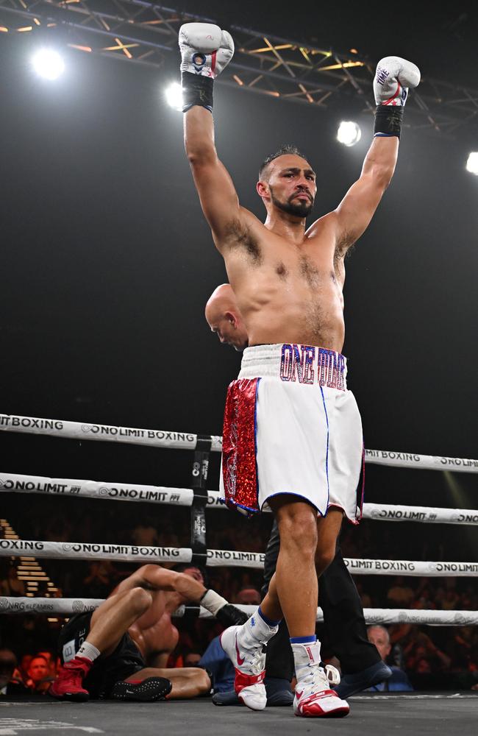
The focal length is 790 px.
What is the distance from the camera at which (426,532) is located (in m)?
7.53

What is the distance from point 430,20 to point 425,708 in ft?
15.0

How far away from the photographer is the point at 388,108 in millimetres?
2750

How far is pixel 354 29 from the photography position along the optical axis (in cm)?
535

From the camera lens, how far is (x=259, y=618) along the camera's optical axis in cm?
225

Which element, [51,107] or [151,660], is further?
[51,107]

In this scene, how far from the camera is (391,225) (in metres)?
6.51

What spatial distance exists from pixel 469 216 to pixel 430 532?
2989 mm

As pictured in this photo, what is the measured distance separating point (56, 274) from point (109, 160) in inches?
36.7

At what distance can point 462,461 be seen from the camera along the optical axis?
3.65 meters

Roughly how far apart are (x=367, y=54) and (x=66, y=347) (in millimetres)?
3137

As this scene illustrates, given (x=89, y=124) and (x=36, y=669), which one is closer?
(x=36, y=669)

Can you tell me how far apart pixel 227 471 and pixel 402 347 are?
4718mm

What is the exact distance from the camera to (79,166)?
570 cm

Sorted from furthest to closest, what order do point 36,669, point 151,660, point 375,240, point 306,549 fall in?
point 375,240, point 36,669, point 151,660, point 306,549

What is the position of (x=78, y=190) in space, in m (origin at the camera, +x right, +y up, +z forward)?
(-1.18, 1.30, 5.77)

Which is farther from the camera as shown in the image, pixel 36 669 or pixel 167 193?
pixel 167 193

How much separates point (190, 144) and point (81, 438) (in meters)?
1.34

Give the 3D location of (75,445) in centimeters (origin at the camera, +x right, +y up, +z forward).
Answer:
(-141, -67, 679)

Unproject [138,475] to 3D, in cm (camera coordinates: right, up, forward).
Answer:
(-88, -94, 693)

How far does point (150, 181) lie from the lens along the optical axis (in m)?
5.93

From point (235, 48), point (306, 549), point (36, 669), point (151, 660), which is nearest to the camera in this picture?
point (306, 549)

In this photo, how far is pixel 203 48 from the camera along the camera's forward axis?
235 centimetres
